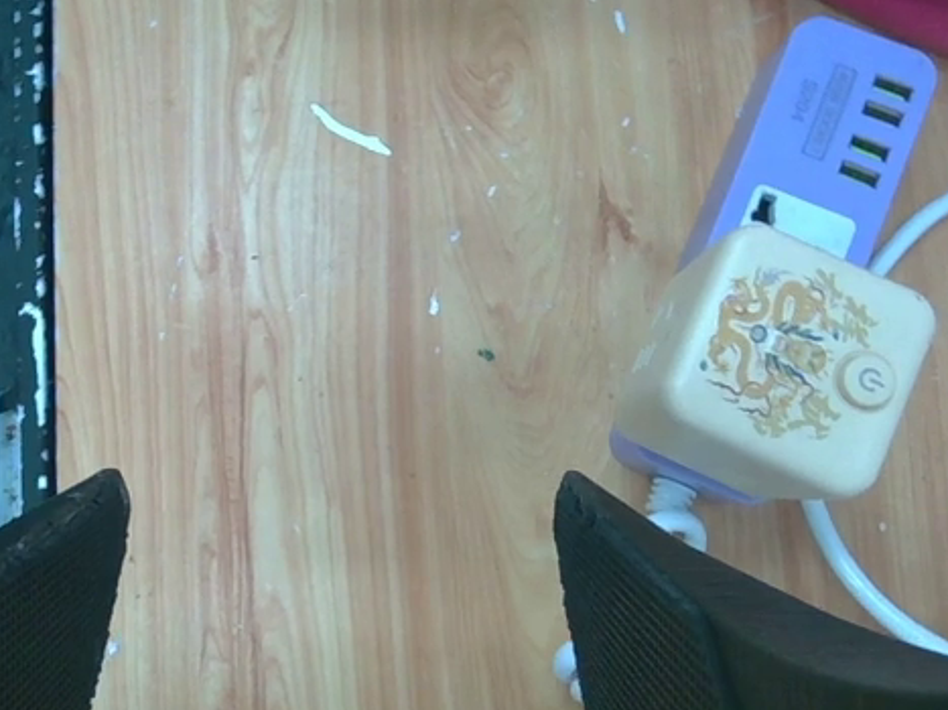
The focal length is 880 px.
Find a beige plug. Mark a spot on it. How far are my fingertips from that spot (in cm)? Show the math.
Where the fingertips would meet: pixel (338, 491), depth: about 14.9 cm
Beige plug: pixel (766, 386), depth: about 21.2 cm
Forward = object depth - fingertip depth = 21.2 - 14.9 = 6.3 cm
Right of the fingertips: about 10.2 cm
Down from the fingertips: about -1.7 cm
Distance = sqrt(forward^2 + right^2 + down^2) = sqrt(6.3^2 + 10.2^2 + (-1.7)^2) = 12.1 cm
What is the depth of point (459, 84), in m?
0.32
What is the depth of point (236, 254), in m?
0.32
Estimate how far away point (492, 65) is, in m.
0.32
